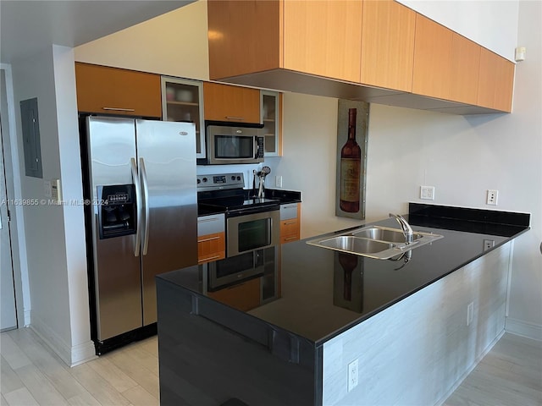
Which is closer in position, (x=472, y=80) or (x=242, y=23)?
(x=242, y=23)

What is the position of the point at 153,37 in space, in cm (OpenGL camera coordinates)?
(-100, 141, -336)

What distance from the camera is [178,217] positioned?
3.17 metres

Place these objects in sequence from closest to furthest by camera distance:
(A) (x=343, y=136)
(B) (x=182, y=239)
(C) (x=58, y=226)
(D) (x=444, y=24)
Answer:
(D) (x=444, y=24), (C) (x=58, y=226), (B) (x=182, y=239), (A) (x=343, y=136)

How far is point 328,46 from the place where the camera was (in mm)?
1517

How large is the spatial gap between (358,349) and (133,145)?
2121mm

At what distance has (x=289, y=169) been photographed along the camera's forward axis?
4559mm

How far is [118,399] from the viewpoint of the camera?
2357 mm

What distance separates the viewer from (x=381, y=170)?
146 inches

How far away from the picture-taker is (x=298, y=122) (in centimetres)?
441

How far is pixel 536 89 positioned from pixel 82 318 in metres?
3.67

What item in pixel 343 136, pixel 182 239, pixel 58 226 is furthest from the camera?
pixel 343 136

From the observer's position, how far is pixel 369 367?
1.56m

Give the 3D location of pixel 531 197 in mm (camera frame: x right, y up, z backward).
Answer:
(1948, 41, -2955)

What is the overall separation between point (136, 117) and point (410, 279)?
2.55m

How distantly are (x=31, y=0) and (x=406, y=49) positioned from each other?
173 cm

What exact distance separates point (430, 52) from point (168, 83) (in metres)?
2.23

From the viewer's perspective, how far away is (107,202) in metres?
2.75

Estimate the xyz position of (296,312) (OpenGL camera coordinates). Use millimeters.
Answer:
(93, -393, -1415)

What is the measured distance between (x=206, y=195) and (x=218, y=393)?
9.14 ft

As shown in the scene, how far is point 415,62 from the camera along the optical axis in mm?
1996

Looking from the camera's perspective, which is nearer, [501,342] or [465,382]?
[465,382]
